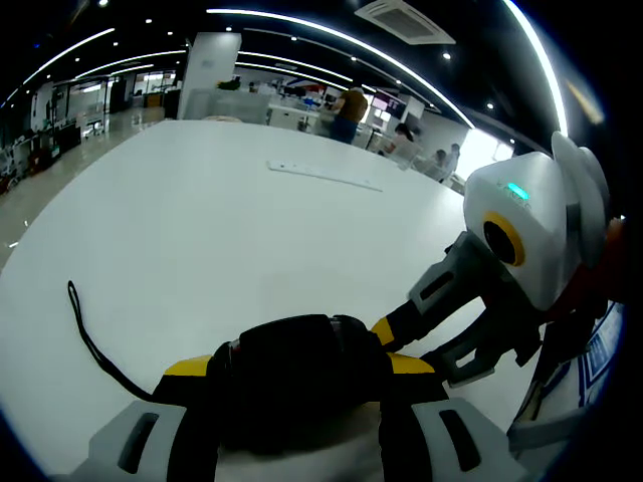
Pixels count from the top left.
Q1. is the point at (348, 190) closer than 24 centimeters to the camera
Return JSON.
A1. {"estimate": false}

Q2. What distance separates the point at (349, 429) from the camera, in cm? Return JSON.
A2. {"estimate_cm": 11.3}

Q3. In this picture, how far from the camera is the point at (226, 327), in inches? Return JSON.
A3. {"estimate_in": 5.9}

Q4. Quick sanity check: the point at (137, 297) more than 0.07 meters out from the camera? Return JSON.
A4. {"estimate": true}

